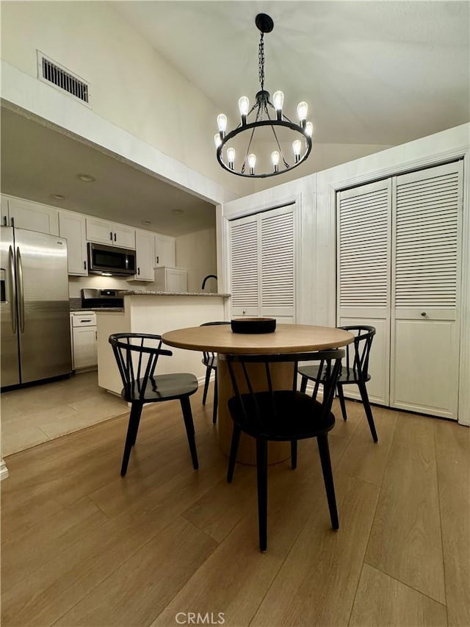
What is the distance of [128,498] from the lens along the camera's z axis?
1279mm

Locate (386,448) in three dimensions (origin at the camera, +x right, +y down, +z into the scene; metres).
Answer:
(1.00, 0.89, 1.67)

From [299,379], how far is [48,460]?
8.00 feet

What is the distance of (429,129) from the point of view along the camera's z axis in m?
2.78

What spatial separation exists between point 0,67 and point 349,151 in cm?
359

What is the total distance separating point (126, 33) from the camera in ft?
7.64

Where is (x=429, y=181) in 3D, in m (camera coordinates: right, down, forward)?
(1.58, -1.07, 2.06)

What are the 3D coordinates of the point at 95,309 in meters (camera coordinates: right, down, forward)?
(-1.45, -0.04, 2.65)

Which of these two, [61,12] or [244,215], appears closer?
[61,12]

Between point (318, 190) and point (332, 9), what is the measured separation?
1.23 metres

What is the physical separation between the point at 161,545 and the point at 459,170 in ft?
9.85

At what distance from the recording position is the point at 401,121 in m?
2.77

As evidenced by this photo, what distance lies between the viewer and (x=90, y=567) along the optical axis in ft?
3.09

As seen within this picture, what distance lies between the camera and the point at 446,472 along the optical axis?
4.70 ft

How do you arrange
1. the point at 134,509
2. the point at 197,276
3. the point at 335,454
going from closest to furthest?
the point at 134,509 < the point at 335,454 < the point at 197,276

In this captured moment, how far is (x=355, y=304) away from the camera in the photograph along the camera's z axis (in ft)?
8.02

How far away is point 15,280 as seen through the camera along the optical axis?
2.90 meters

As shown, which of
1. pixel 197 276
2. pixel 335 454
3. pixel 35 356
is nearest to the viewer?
pixel 335 454

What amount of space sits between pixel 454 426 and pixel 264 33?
358 centimetres

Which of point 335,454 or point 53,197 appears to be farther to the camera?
point 53,197

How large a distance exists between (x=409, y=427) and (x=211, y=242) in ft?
13.4

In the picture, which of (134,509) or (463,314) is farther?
(463,314)

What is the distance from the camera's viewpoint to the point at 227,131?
12.0 feet
